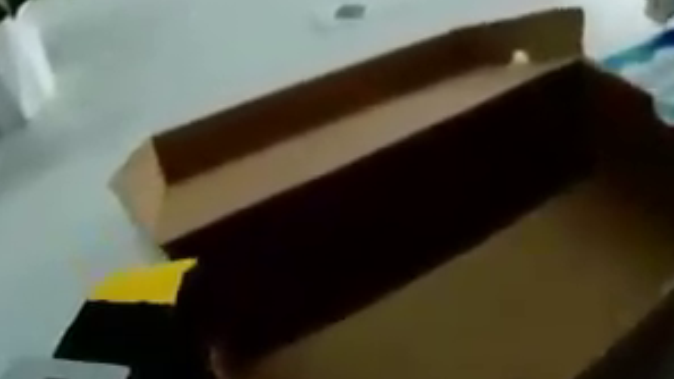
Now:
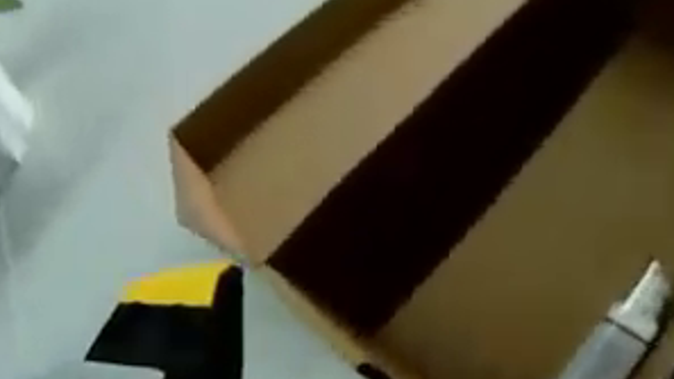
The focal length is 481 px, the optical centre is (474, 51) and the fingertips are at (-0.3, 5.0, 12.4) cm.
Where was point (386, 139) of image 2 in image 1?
[297, 187]
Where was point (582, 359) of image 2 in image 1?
out of view
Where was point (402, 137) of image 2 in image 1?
[315, 192]
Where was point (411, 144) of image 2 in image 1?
[326, 204]
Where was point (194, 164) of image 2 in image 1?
[158, 166]
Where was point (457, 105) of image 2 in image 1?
[383, 185]
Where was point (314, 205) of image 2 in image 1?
[214, 219]
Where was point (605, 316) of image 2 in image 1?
out of view
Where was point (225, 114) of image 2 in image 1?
[201, 139]
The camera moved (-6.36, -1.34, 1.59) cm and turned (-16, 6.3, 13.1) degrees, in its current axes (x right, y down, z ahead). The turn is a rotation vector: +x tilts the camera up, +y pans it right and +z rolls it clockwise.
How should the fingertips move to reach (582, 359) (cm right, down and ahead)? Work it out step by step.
Same point in image 1: out of view, so can't triangulate
Depth ≈ 18.6 cm
Right of the camera ≈ 5.0 cm
Down from the camera ≈ 14.3 cm
Offset = (right, down, depth) - fingertips = (5.0, 14.3, 18.6) - (-0.3, 5.0, 12.4) = (5.3, 9.3, 6.2) cm
Is that point where the fingertips would close? no
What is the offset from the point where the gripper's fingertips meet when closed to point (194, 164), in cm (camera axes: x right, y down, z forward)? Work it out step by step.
Same point in image 1: (158, 166)
Lens distortion: too large to triangulate
Depth ≈ 27.4 cm
Right of the camera ≈ -18.7 cm
Down from the camera ≈ 7.5 cm
Offset = (right, down, depth) - fingertips = (-18.7, 7.5, 27.4) - (-0.3, 5.0, 12.4) = (-18.4, 2.5, 15.0) cm
Is that point where the fingertips would close? no
